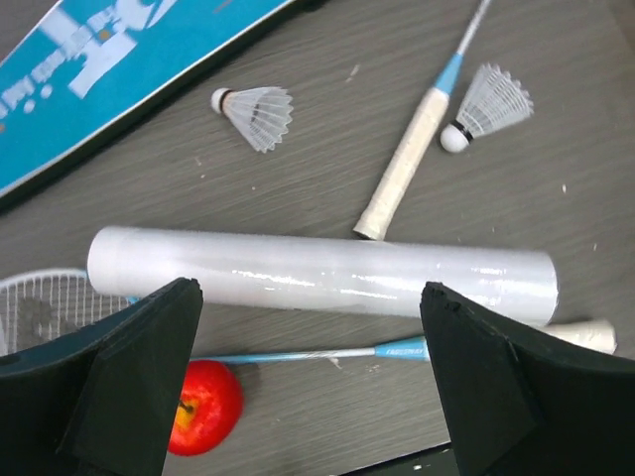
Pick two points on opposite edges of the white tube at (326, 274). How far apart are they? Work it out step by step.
Real span ≈ 38.7 cm
Opposite edges: (89, 258), (558, 290)
Span in the image = sqrt((558 - 89)^2 + (290 - 258)^2) = 470 px
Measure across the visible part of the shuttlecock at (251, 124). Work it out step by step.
Real span ≈ 5.2 cm
Opposite edges: (251, 89), (251, 145)
Span in the image = 145 - 89 = 56 px
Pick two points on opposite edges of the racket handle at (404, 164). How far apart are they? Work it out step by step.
Real span ≈ 2.5 cm
Opposite edges: (391, 158), (415, 170)
Span in the image = sqrt((415 - 391)^2 + (170 - 158)^2) = 27 px
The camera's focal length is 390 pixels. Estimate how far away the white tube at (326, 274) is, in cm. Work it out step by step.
Distance from the camera = focal length * real span / span in the image = 390 * 38.7 / 470 = 32.1 cm
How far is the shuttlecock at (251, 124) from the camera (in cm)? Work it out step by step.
Distance from the camera = focal length * real span / span in the image = 390 * 5.2 / 56 = 36.2 cm
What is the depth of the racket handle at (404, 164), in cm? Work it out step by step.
Distance from the camera = focal length * real span / span in the image = 390 * 2.5 / 27 = 36.1 cm
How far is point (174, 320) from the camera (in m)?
0.122
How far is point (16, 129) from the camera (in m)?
0.408
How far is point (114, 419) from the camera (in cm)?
8.6
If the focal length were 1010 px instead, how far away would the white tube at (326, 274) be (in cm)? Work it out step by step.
Distance from the camera = focal length * real span / span in the image = 1010 * 38.7 / 470 = 83.2 cm
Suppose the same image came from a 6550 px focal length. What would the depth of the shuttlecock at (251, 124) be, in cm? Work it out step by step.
Distance from the camera = focal length * real span / span in the image = 6550 * 5.2 / 56 = 608.2 cm
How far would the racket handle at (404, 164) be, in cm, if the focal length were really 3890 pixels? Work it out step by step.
Distance from the camera = focal length * real span / span in the image = 3890 * 2.5 / 27 = 360.2 cm
